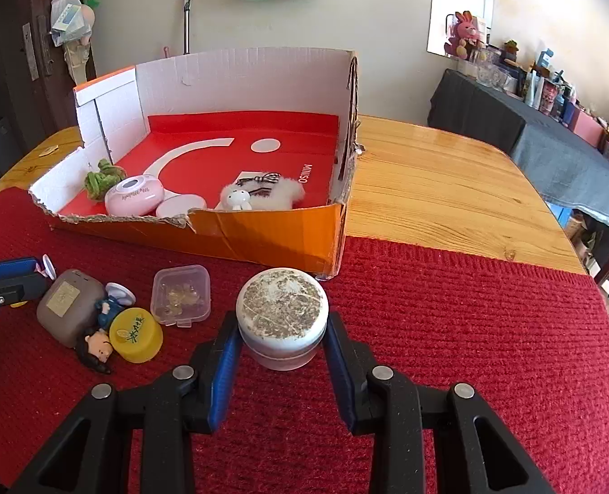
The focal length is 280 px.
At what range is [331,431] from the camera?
0.346 ft

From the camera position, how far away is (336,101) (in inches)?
10.75

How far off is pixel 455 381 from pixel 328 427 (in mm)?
72

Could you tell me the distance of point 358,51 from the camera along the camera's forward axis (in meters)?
0.960

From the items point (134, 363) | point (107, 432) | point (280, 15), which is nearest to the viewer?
point (107, 432)

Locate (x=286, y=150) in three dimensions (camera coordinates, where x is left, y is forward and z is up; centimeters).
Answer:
(1.8, 28.1, 10.2)

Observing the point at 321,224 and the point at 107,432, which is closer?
the point at 107,432

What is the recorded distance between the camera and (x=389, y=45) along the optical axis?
0.914 meters

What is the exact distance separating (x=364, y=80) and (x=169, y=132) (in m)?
1.040

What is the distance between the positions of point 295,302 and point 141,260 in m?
0.131

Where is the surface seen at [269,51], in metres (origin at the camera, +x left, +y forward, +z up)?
(0.034, 0.248, 0.215)

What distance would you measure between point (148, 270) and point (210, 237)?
6.3 cm

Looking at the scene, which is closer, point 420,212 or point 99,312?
point 99,312

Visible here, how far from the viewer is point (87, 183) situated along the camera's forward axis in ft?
0.633

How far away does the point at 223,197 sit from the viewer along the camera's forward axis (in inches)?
7.83

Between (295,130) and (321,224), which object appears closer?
(321,224)

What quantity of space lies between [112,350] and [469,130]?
103.2 centimetres

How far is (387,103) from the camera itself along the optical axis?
1.113 meters

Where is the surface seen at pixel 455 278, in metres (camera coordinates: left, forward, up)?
(-0.105, 0.172, -0.021)

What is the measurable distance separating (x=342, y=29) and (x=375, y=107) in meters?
0.394

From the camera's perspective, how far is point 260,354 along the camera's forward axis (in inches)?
3.97

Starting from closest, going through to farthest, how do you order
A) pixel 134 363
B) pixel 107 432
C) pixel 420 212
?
1. pixel 107 432
2. pixel 134 363
3. pixel 420 212

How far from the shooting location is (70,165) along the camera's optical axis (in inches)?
8.08
